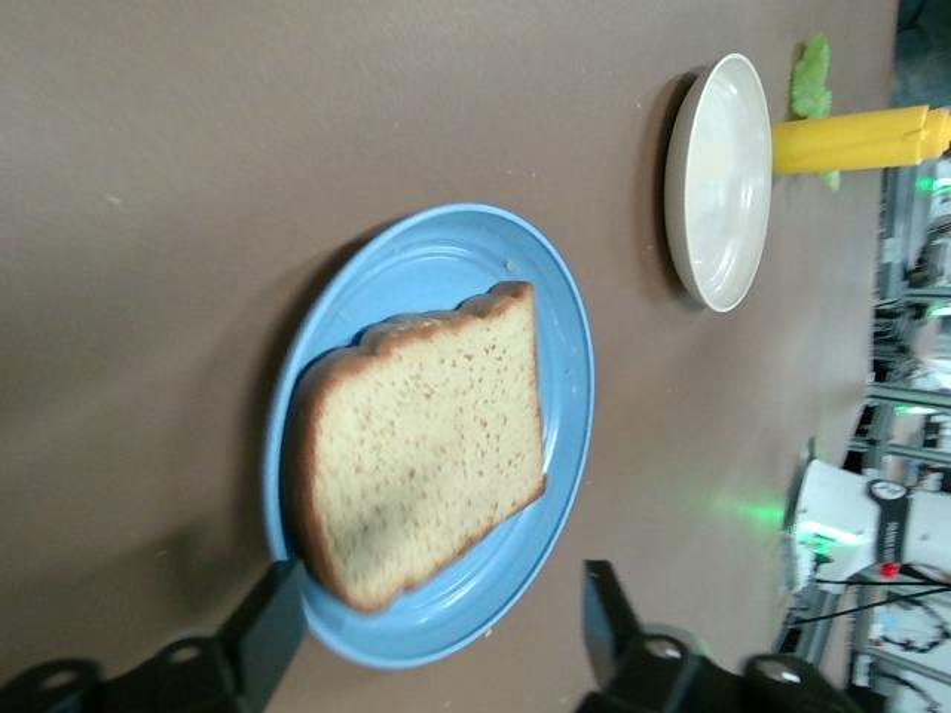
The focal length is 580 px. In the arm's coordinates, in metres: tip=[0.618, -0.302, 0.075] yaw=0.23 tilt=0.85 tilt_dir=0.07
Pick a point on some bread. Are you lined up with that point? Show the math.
Bread: at (413, 452)
Where the gripper would land if it went straight down: (324, 518)
Offset right in the image ~ 0.044 m
Offset up in the image ~ 0.011 m
Image right, in the arm's axes = (cos(yaw), sin(yaw)) = (cos(0.23), sin(0.23)) = (0.974, 0.228)
Image up, in the arm's axes = (-sin(yaw), cos(yaw)) = (-0.228, 0.974)
Move = offset right * image right + offset up * image up = 0.044 * (0.974, 0.228) + 0.011 * (-0.228, 0.974) = (0.040, 0.021) m
New position = tip + move = (0.618, -0.302) + (0.040, 0.021) = (0.658, -0.281) m
Length of the move = sqrt(0.040**2 + 0.021**2) = 0.045 m
Lined up (within 0.02 m)? 0.045 >= 0.02, so no
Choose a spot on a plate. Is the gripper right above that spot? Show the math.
Plate: at (448, 253)
Where the gripper would land if it went straight down: (324, 518)
Offset right in the image ~ 0.086 m
Offset up in the image ~ 0.089 m
Image right, in the arm's axes = (cos(yaw), sin(yaw)) = (cos(0.23), sin(0.23)) = (0.974, 0.228)
Image up, in the arm's axes = (-sin(yaw), cos(yaw)) = (-0.228, 0.974)
Move = offset right * image right + offset up * image up = 0.086 * (0.974, 0.228) + 0.089 * (-0.228, 0.974) = (0.063, 0.106) m
New position = tip + move = (0.618, -0.302) + (0.063, 0.106) = (0.681, -0.196) m
Length of the move = sqrt(0.063**2 + 0.106**2) = 0.123 m
Lined up (within 0.02 m)? 0.123 >= 0.02, so no
